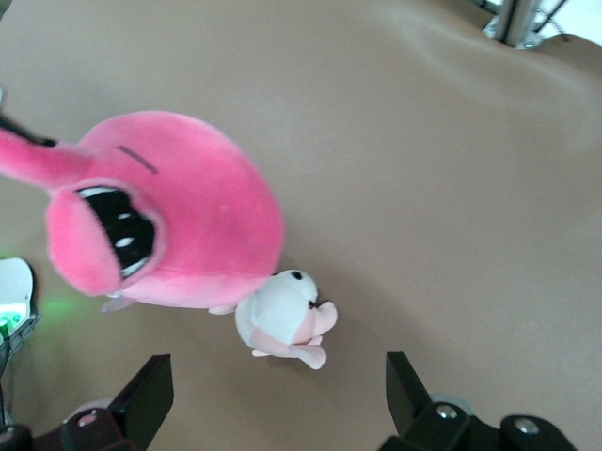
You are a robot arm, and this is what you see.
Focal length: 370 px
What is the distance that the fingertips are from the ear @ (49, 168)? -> About 15.7 centimeters.
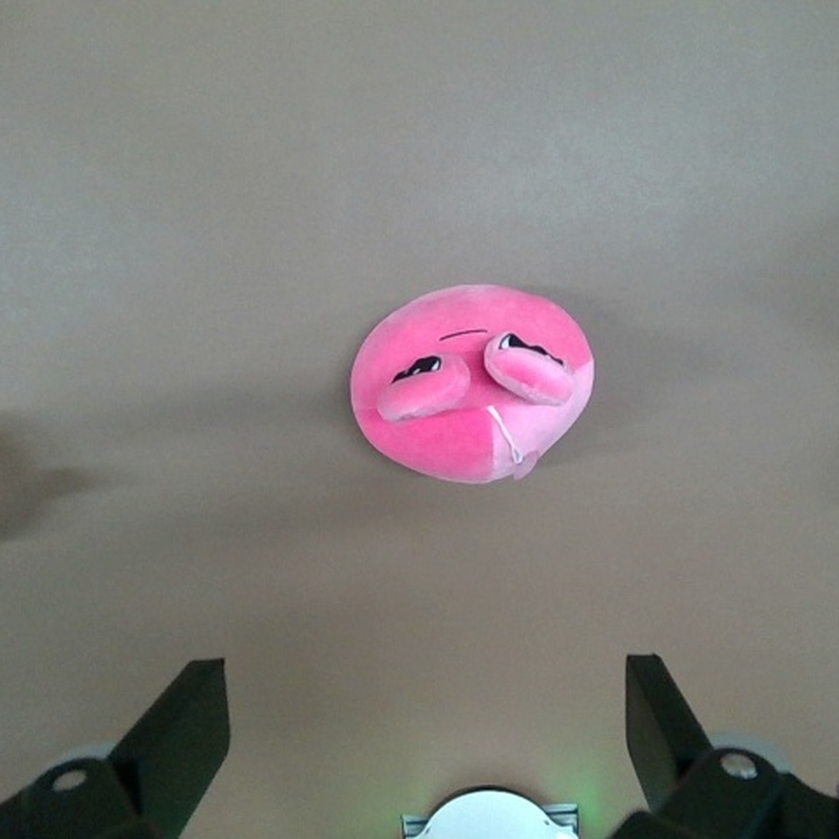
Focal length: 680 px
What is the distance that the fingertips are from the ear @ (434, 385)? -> About 26.3 centimeters.
